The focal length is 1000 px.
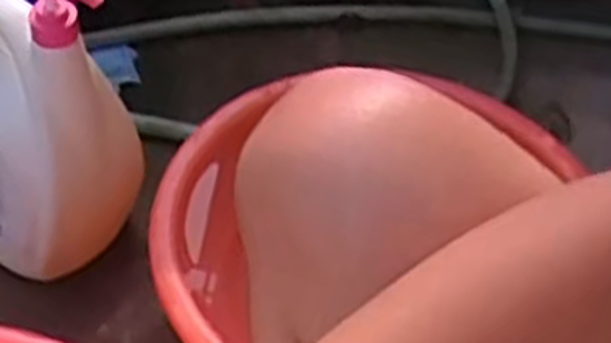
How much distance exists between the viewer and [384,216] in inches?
14.21

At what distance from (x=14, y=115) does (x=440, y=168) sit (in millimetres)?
486

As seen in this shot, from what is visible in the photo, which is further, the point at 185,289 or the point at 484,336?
the point at 185,289

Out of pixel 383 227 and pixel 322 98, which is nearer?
pixel 383 227

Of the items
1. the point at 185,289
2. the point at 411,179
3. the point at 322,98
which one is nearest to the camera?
the point at 411,179

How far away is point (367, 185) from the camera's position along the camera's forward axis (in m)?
0.359

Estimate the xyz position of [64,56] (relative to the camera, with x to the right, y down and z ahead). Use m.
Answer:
(-0.178, -0.085, 0.729)

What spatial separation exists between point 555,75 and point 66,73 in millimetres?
535

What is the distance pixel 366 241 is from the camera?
0.365 meters

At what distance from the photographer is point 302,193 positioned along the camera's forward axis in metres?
0.374

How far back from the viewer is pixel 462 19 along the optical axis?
1.122 m

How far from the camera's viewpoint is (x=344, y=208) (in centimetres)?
36.4

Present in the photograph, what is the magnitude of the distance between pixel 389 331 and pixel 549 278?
0.051 metres

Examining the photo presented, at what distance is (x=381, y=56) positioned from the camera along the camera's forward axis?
3.552 feet

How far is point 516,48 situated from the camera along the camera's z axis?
108.2 centimetres

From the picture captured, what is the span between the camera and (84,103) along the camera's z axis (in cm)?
76.2

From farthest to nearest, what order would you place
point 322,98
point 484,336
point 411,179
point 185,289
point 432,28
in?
point 432,28
point 185,289
point 322,98
point 411,179
point 484,336

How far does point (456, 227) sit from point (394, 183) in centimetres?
2.6

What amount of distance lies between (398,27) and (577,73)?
0.188 m

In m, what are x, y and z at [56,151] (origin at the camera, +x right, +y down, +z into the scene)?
(-0.194, -0.016, 0.771)

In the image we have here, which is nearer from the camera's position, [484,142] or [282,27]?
[484,142]

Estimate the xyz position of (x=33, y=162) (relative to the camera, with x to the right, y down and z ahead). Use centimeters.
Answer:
(-21.4, -0.7, 77.6)

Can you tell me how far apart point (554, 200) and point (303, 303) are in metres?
0.107
